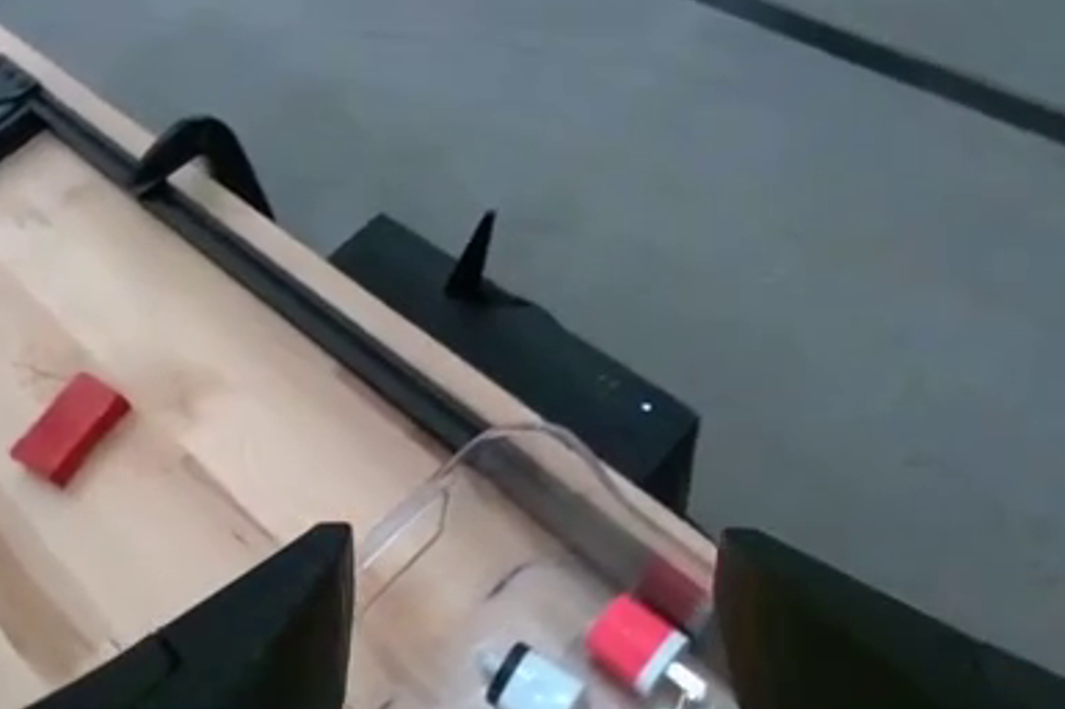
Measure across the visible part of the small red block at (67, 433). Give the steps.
Real size ≈ 6.2 cm
Endpoints: (34, 472), (108, 386)
Size in pixels = √((108 − 34)² + (472 − 386)²) = 113 px
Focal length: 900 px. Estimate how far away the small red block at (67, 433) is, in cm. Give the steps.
Distance from the camera = focal length × real size ÷ size in pixels = 900 × 6.2 ÷ 113 = 49.4 cm
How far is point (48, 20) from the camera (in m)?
2.329
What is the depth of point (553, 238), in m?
1.706
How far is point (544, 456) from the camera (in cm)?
45.2
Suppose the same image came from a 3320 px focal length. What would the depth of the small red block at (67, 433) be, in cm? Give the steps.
Distance from the camera = focal length × real size ÷ size in pixels = 3320 × 6.2 ÷ 113 = 182.2 cm
